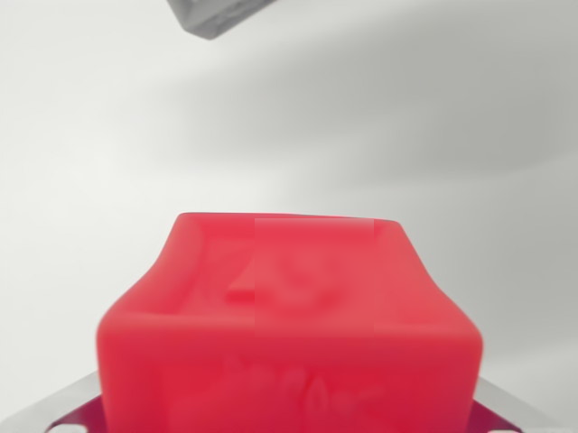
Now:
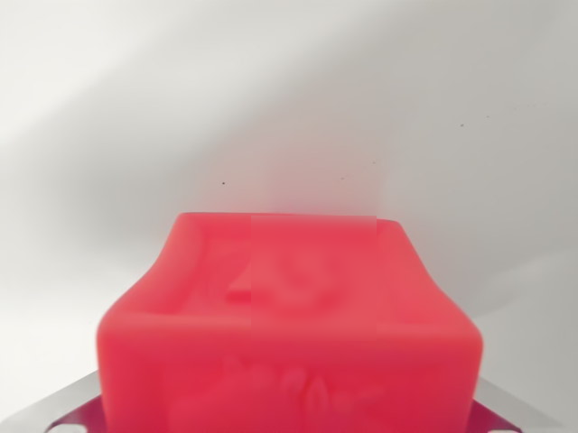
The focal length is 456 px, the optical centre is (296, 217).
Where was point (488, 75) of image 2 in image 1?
[435, 213]
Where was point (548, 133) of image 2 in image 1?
[455, 243]
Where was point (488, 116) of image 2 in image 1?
[431, 230]
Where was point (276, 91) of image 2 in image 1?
[344, 195]
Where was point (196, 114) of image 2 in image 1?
[306, 195]
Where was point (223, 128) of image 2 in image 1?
[315, 204]
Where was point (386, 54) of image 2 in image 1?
[395, 193]
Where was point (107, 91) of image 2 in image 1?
[270, 176]
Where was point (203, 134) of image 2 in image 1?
[306, 204]
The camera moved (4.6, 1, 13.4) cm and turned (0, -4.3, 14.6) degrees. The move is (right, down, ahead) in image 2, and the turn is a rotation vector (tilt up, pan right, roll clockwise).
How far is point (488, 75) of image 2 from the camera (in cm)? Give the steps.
Match in image 1: (435, 213)
Lens distortion: small
Without the rotation = (435, 213) rotated by (0, 4.3, -14.6) degrees = (467, 173)
Parallax in y = 173 − 75 = 98 px
Pixels from centre = 173 − 217 = -44 px
Depth = (focal length × move down − pixels from centre × move ahead) ÷ parallax = (456 × 1 − (-44) × 13.4) ÷ 98 = (456 − (-589.6)) ÷ 98 = 1045.6 ÷ 98 = 10.7 cm
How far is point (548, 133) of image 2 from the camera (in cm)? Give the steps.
Match in image 1: (455, 243)
Lens distortion: small
Without the rotation = (455, 243) rotated by (0, 4.3, -14.6) degrees = (496, 197)
Parallax in y = 197 − 133 = 64 px
Pixels from centre = 197 − 217 = -20 px
Depth = (focal length × move down − pixels from centre × move ahead) ÷ parallax = (456 × 1 − (-20) × 13.4) ÷ 64 = (456 − (-268)) ÷ 64 = 724 ÷ 64 = 11.3 cm
